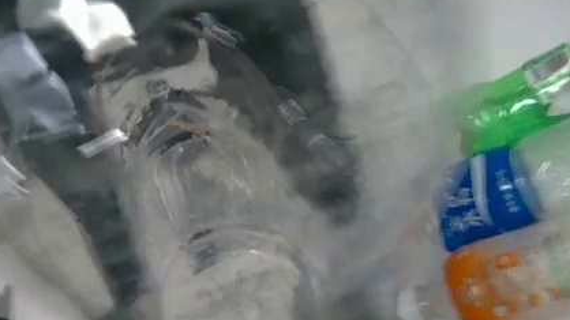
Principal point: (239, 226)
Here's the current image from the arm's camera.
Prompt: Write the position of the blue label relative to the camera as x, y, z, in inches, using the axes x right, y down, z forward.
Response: (7.0, -0.8, 14.7)

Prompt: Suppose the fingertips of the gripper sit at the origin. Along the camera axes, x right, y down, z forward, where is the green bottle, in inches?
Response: (7.9, -4.4, 9.9)

